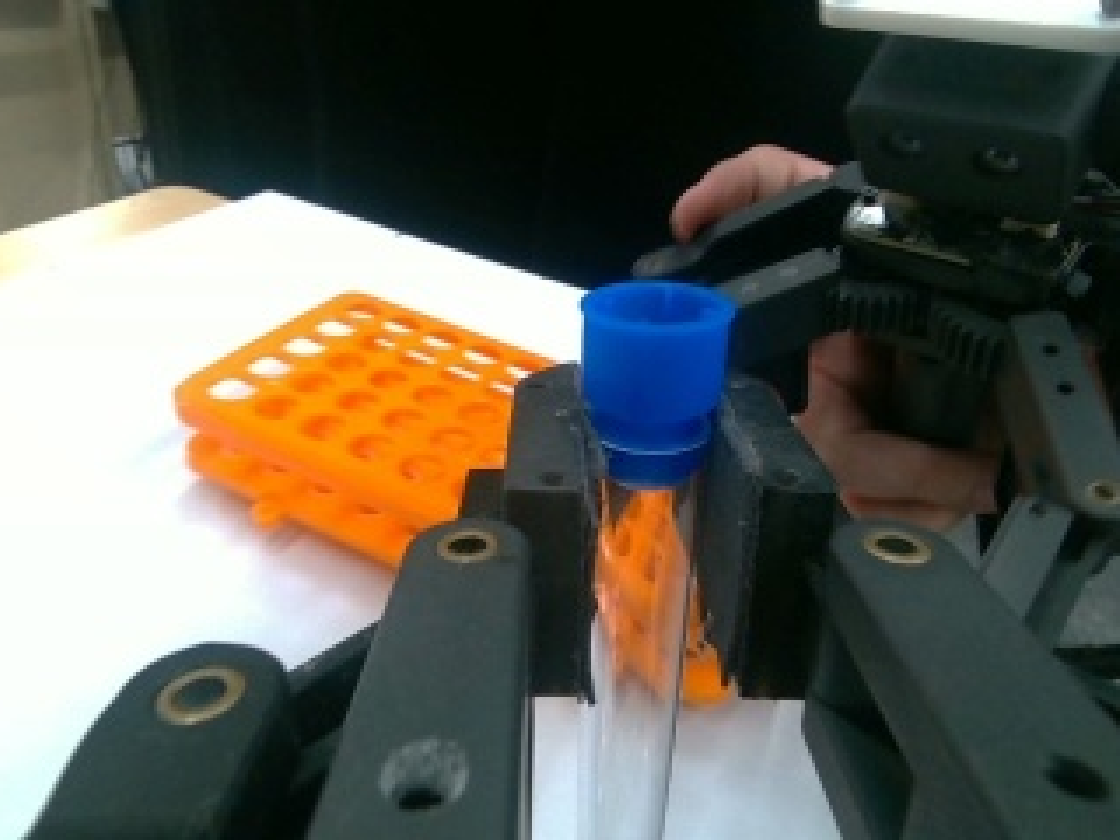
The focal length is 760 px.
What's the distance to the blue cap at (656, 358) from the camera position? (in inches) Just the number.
3.5

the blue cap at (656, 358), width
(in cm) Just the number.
1.7

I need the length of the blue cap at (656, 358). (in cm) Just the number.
2.7

